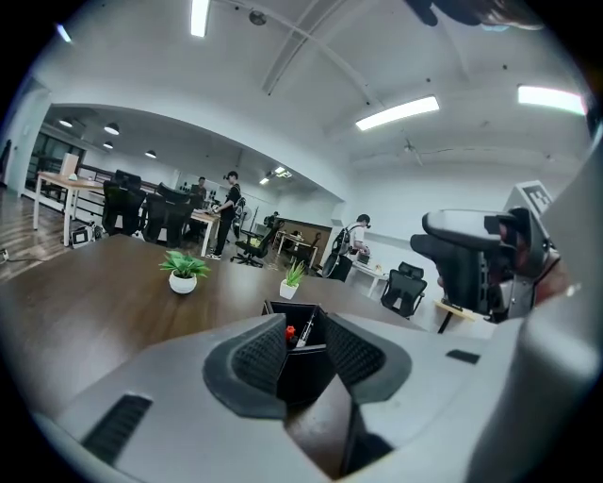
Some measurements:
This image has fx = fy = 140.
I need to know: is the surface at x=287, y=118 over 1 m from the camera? Yes
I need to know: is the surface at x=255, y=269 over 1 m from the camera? No
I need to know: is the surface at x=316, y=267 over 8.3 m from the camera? No
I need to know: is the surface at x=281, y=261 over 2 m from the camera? Yes
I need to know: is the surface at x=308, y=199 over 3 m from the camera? Yes
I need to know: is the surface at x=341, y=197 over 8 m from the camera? No
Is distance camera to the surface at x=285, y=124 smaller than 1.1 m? No
